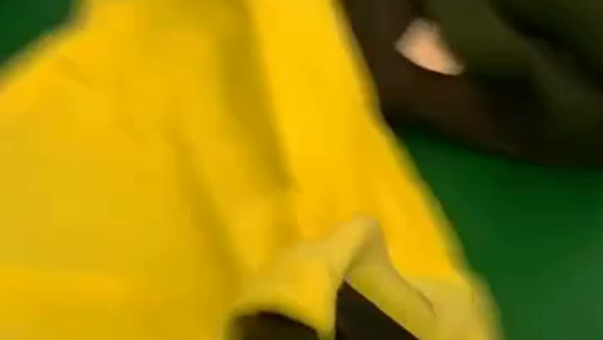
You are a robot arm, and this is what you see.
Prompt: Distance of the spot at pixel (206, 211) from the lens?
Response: about 31.7 cm

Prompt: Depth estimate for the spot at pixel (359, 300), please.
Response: about 9.2 cm

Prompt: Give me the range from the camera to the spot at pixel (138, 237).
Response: about 30.5 cm

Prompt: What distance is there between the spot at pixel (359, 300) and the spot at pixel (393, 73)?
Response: about 32.9 cm

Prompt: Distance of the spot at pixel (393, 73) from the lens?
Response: about 40.3 cm

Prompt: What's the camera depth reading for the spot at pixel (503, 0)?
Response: about 39.6 cm

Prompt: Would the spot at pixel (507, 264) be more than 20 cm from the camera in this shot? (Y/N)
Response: Y

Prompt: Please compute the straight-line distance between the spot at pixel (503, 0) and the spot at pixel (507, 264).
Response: about 17.9 cm

